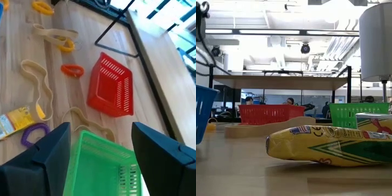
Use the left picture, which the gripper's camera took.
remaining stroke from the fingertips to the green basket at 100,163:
205 mm
